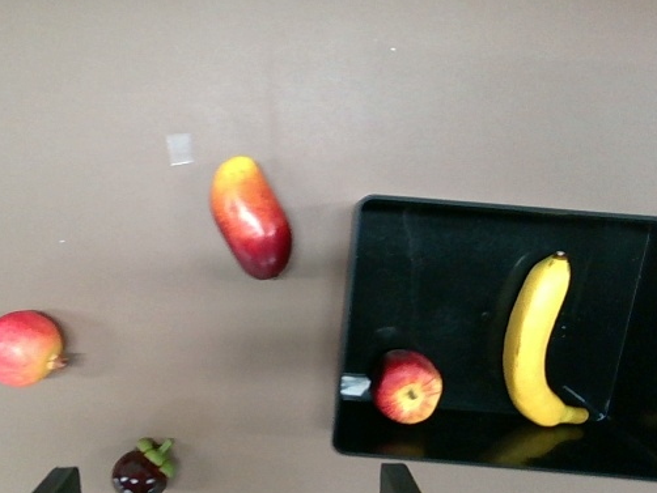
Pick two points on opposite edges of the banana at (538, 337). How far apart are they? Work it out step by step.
Physical size: about 16.9 cm
Edge pixels: (530, 269), (550, 425)
Size in pixels = sqrt((550 - 530)^2 + (425 - 269)^2) = 157 px
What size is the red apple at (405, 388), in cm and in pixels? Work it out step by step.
Physical size: about 6.9 cm
Edge pixels: (393, 418), (421, 355)
Size in pixels = sqrt((421 - 393)^2 + (418 - 355)^2) = 69 px
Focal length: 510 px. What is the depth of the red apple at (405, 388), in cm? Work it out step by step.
Depth = focal length * physical size / size in pixels = 510 * 6.9 / 69 = 51.0 cm
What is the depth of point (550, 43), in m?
0.475
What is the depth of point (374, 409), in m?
0.552
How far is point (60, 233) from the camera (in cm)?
53.8
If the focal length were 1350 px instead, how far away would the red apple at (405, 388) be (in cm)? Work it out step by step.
Depth = focal length * physical size / size in pixels = 1350 * 6.9 / 69 = 135.0 cm
